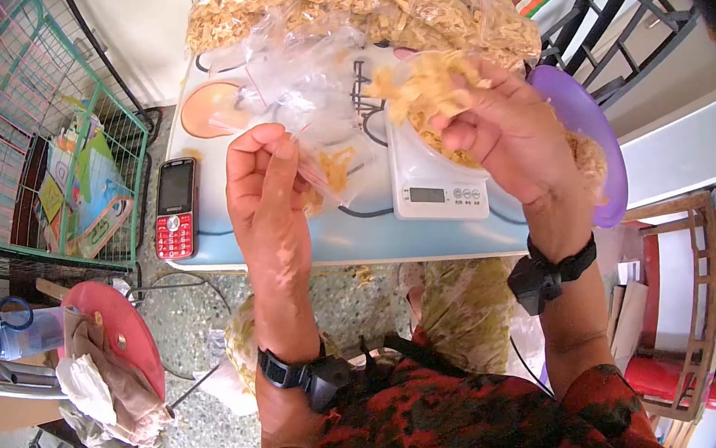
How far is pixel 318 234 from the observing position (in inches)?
12.33

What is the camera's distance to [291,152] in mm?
202

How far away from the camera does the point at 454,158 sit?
0.28 meters

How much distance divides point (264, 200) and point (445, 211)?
0.23 metres

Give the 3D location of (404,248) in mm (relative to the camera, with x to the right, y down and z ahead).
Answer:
(56, 29, 338)

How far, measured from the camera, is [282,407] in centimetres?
23.3

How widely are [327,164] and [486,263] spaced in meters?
0.27

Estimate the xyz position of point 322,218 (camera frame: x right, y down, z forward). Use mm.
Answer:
(-40, -7, 316)

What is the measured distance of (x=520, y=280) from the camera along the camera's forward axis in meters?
0.21

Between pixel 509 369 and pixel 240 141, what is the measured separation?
1.968 ft

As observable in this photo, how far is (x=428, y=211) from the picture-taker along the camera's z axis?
336 millimetres

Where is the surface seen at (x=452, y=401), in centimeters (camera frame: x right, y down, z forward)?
(10.6, 19.0, 24.6)

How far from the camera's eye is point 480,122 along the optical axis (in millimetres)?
204

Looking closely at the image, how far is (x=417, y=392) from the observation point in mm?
278

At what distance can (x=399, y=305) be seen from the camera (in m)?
0.86
